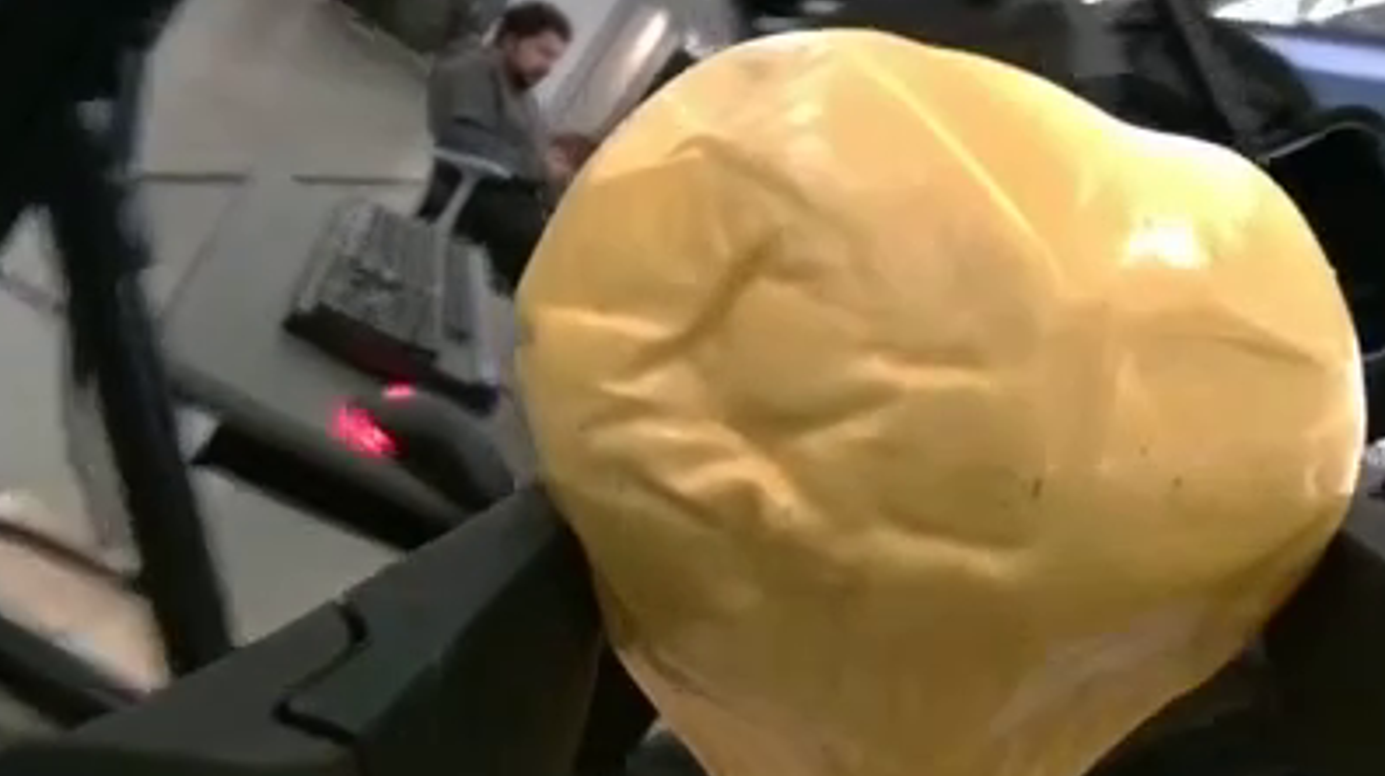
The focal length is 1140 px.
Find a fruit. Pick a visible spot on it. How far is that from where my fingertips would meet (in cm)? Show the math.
Where the fingertips would meet: pixel (932, 510), depth ≈ 10.9 cm
Fruit: pixel (925, 347), depth ≈ 8.2 cm
Ahead = object depth − fingertip depth = 8.2 − 10.9 = -2.7 cm
Right of the fingertips ≈ -0.3 cm
Down from the fingertips ≈ -1.6 cm
Straight-line distance = √(ahead² + right² + down²) = √((-2.7)² + (-0.3)² + (-1.6)²) = 3.2 cm
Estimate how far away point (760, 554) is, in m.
0.084
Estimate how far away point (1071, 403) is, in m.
0.082
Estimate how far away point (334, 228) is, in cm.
101.2
